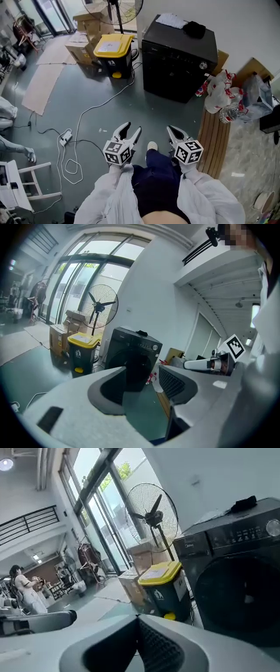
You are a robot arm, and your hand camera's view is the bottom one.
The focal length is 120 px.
Question: For this image, determine the depth of the spot at pixel column 54, row 545.
Answer: about 573cm

Question: For this image, determine the depth of the washing machine near column 246, row 580.
Answer: about 47cm

Question: For this image, determine the depth of the spot at pixel column 70, row 538.
Answer: about 509cm

Question: For this image, determine the depth of the spot at pixel column 121, row 565.
Answer: about 359cm

Question: For this image, determine the depth of the spot at pixel column 57, row 527.
Answer: about 487cm

Question: For this image, determine the depth of the spot at pixel column 135, row 525.
Answer: about 240cm

Question: What distance is the spot at pixel column 131, row 552 from the camera at?
Answer: about 203cm

Question: what depth is the spot at pixel column 108, row 541 at
Answer: about 351cm

